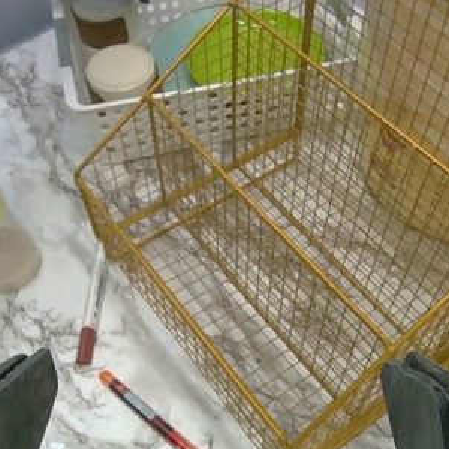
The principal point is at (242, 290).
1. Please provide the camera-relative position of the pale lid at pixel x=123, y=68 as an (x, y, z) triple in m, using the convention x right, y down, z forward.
(-0.111, -0.206, 0.543)
